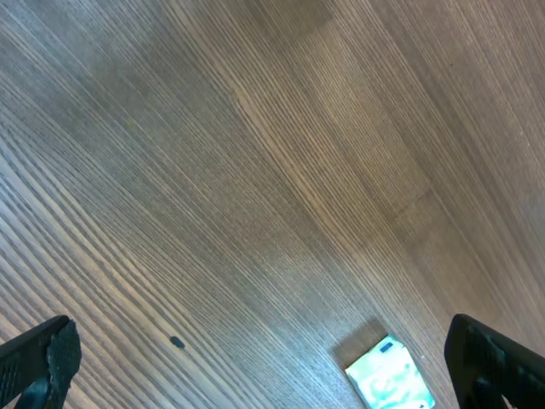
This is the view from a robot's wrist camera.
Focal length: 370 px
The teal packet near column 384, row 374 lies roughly 0.260 meters from the fingertips.
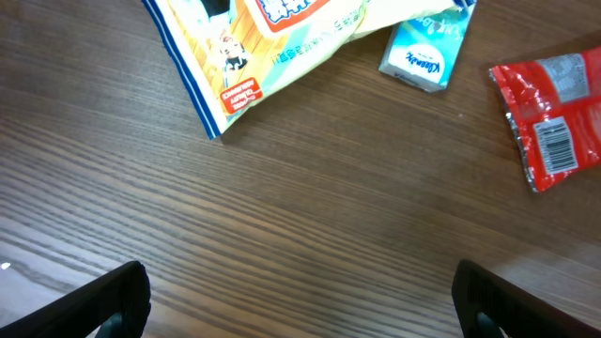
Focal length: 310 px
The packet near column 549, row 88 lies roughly 0.285 meters from the fingertips.
